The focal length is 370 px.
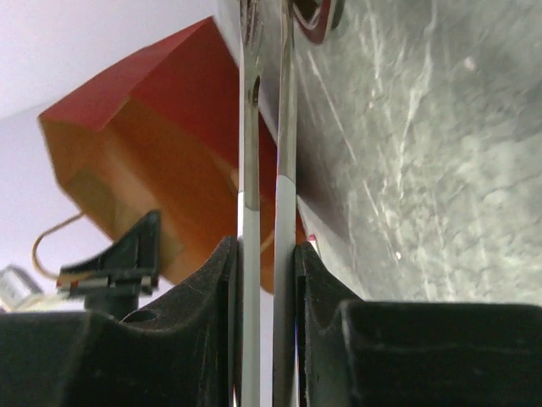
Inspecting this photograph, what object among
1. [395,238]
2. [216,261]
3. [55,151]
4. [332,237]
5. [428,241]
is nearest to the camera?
[216,261]

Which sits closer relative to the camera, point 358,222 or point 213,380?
point 213,380

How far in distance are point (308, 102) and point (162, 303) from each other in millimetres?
297

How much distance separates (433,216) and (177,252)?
1.067 feet

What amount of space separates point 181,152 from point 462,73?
305 millimetres

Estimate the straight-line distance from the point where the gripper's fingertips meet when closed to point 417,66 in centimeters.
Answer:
10.1

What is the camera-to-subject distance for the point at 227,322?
0.103m

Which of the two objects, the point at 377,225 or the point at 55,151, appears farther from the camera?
the point at 55,151

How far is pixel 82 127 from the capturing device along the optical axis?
350mm

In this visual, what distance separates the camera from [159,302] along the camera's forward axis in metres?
0.086

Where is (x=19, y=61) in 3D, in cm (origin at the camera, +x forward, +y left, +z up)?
(61.4, 41.2, 23.2)

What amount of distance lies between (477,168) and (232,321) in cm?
11.5

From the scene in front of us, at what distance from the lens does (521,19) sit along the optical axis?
0.101 meters

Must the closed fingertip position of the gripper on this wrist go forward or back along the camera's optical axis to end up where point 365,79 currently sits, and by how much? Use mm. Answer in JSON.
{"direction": "forward", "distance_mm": 65}

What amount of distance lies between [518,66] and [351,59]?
0.407 feet

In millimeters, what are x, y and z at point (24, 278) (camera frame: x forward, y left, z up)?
(391, 255, -78)

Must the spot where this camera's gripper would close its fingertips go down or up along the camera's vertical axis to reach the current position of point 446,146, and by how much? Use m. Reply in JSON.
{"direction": "up", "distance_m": 0.044}

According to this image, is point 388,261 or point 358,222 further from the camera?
point 358,222

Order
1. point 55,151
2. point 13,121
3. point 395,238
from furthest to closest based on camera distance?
point 13,121 → point 55,151 → point 395,238

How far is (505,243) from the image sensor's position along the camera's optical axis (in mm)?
148

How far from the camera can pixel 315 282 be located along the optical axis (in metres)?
0.095

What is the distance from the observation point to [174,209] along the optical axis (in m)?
0.428

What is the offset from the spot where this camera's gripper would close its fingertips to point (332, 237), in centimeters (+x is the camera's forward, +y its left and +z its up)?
(36.2, -8.5, -3.0)

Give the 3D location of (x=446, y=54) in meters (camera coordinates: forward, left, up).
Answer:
(0.137, -0.068, 0.057)

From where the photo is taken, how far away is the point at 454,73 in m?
0.137

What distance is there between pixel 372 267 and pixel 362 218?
0.063m

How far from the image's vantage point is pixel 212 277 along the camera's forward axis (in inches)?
4.00
